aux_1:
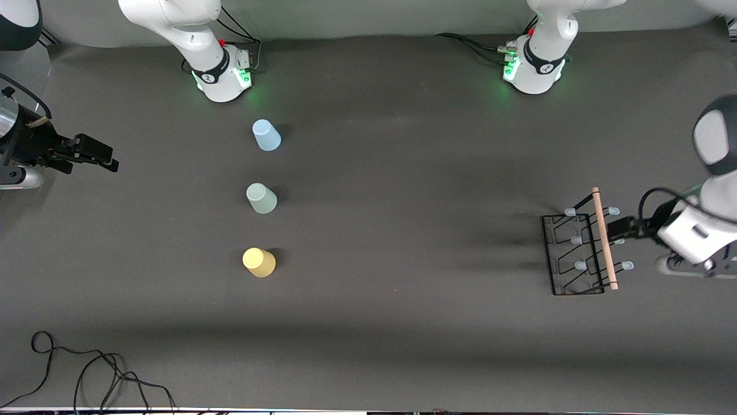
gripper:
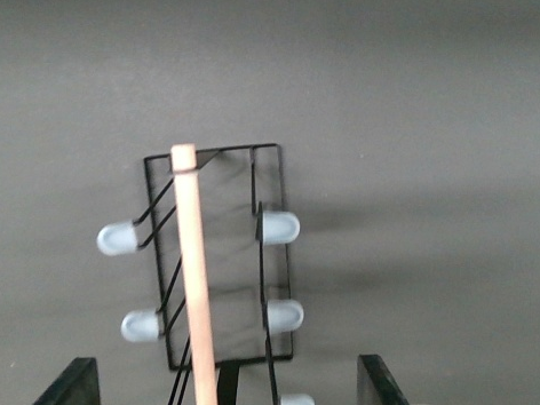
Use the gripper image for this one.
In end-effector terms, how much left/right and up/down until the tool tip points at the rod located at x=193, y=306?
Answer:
Left 0.027 m, then up 0.003 m
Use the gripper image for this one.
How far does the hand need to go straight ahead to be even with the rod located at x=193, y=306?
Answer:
0.094 m
